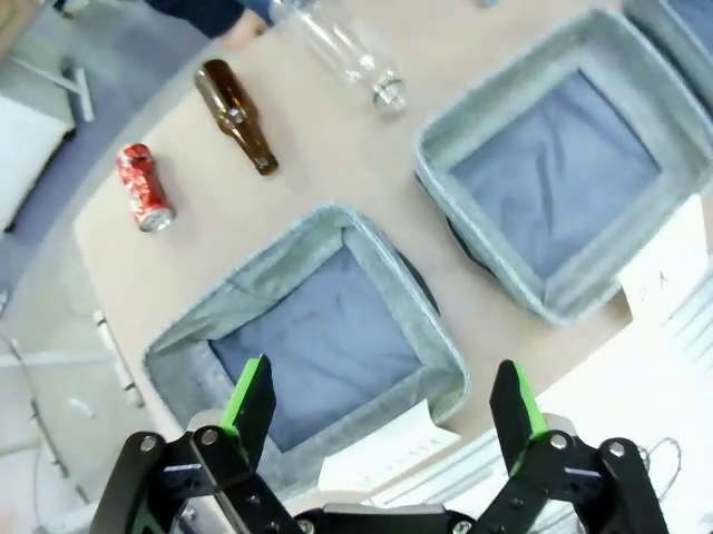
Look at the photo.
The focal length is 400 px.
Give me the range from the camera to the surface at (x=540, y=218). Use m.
0.395

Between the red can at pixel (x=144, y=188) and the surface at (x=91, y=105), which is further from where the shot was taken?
surface at (x=91, y=105)

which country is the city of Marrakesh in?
Marrakesh is in Morocco.

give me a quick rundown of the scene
A gripper with black and green fingers is over a tan tabletop holding grey fabric bins with blue-grey bottoms. A red can, a brown bottle and a clear bottle lie near the bins, and white paper labels sit by the bins. Part of a person's hand shows at the top edge.

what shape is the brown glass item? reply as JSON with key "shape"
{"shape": "bottle with a narrow neck"}

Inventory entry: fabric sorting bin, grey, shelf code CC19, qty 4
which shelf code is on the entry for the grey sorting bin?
Shelf code CC19

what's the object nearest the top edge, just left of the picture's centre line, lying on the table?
It's a clear, see-through bottle lying on its side.

